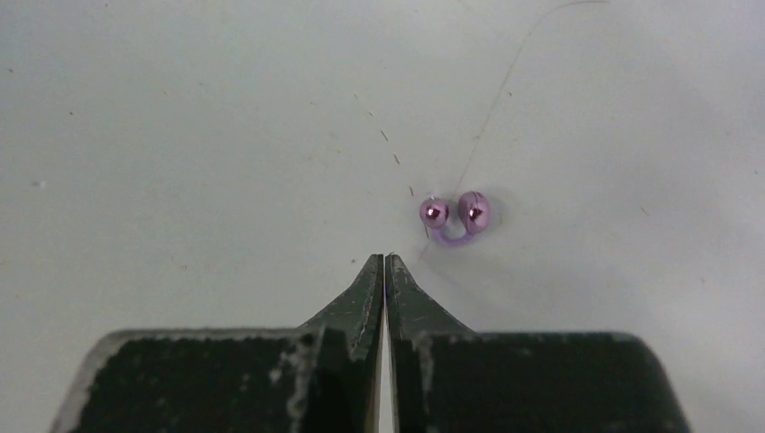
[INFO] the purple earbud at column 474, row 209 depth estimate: 6.9 inches
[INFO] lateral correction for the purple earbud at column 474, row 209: right: 1.6 inches
